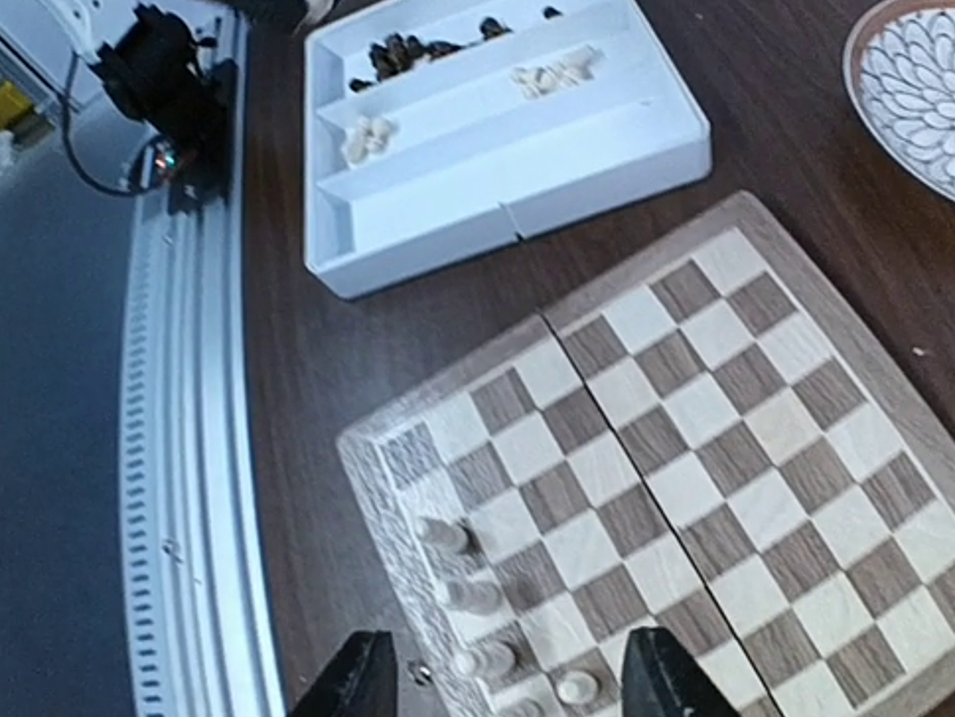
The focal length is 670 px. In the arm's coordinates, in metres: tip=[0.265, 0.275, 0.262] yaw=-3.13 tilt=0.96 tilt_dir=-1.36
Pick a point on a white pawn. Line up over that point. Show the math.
White pawn: at (486, 660)
Spot straight below the gripper: (648, 651)
Error right in the image ≈ -0.077 m
Error up in the image ≈ -0.001 m
Image right, in the arm's axes = (cos(yaw), sin(yaw)) = (cos(-3.13), sin(-3.13)) = (-1.000, -0.012)
Image up, in the arm's axes = (-sin(yaw), cos(yaw)) = (0.012, -1.000)
Move = error right × image right + error up × image up = -0.077 × (-1.000, -0.012) + (-0.001) × (0.012, -1.000) = (0.077, 0.002) m
New position = tip + move = (0.265, 0.275) + (0.077, 0.002) = (0.342, 0.277) m
Length of the move = √(0.077² + 0.002²) = 0.077 m
Already lined up (within 0.02 m)? 0.077 ≥ 0.02, so no
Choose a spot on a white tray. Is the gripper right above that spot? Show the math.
White tray: at (486, 166)
Spot straight below the gripper: (648, 651)
Error right in the image ≈ -0.081 m
Error up in the image ≈ 0.319 m
Image right, in the arm's axes = (cos(yaw), sin(yaw)) = (cos(-3.13), sin(-3.13)) = (-1.000, -0.012)
Image up, in the arm's axes = (-sin(yaw), cos(yaw)) = (0.012, -1.000)
Move = error right × image right + error up × image up = -0.081 × (-1.000, -0.012) + 0.319 × (0.012, -1.000) = (0.085, -0.318) m
New position = tip + move = (0.265, 0.275) + (0.085, -0.318) = (0.350, -0.043) m
Length of the move = √(0.085² + (-0.318)²) = 0.329 m
Lined up (within 0.02 m)? 0.329 ≥ 0.02, so no
